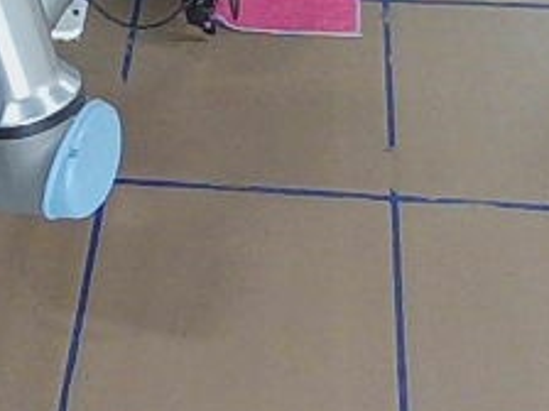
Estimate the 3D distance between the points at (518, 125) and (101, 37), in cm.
64.3
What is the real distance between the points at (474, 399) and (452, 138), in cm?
40.4
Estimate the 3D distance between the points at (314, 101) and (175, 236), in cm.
31.3
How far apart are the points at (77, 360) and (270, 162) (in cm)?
39.1
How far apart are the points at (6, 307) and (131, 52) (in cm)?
46.8
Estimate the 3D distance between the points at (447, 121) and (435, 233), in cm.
20.1
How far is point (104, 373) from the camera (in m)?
1.089
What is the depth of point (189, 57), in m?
1.395
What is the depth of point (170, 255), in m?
1.183
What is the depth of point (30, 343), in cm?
111.2
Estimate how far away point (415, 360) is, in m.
1.097
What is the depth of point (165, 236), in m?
1.201
